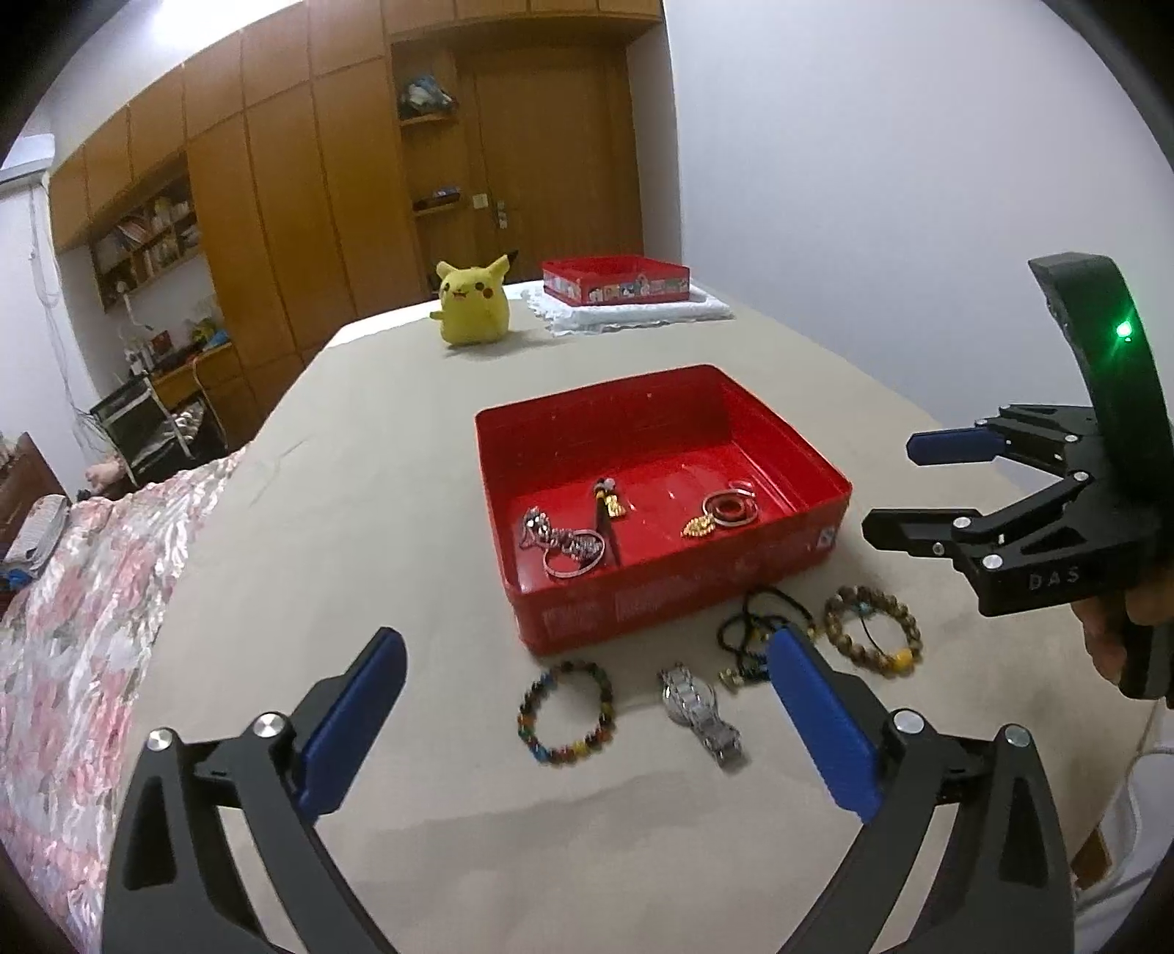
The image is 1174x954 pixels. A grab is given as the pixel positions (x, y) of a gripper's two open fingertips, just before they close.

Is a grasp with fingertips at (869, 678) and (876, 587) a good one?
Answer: Yes

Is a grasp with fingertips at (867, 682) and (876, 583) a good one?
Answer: Yes

